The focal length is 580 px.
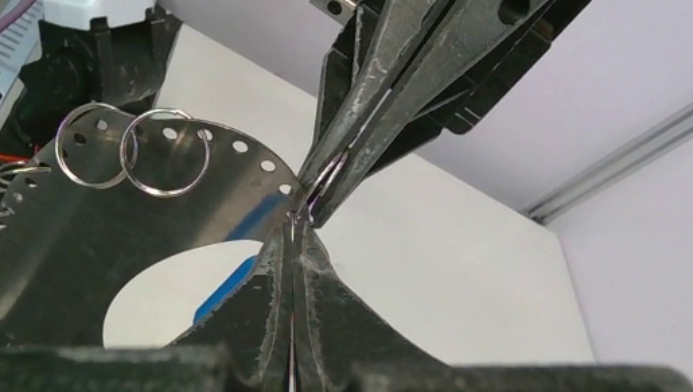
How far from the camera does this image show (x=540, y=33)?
7.55 inches

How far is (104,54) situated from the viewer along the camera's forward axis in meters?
0.384

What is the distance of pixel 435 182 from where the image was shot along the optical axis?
2.812 ft

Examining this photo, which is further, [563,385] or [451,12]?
[451,12]

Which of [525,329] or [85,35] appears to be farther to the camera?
[525,329]

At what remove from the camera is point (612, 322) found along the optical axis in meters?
0.878

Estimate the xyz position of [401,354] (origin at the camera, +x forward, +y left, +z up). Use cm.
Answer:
(7.4, -0.7, -2.0)

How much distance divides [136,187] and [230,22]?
0.654 metres

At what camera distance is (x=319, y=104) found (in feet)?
0.659

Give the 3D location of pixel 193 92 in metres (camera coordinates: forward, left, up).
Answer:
(0.638, 0.173, 0.116)

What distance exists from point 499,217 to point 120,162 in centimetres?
83.1

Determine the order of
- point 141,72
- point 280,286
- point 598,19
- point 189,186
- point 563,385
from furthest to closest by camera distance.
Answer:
point 598,19, point 141,72, point 189,186, point 280,286, point 563,385

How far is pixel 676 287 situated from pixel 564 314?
150 millimetres

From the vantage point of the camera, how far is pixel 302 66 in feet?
2.671

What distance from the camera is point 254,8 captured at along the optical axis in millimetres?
743

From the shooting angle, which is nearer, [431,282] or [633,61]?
[431,282]

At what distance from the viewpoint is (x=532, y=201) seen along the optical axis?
104.1 cm

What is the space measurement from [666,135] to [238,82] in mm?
643

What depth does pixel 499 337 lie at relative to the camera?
756 mm

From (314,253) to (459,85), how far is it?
10.2 centimetres

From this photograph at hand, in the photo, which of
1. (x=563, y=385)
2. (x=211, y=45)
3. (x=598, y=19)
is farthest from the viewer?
(x=598, y=19)

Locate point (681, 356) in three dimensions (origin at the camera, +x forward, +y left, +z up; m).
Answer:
(0.786, -0.428, -0.205)

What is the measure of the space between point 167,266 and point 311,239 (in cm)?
4.9
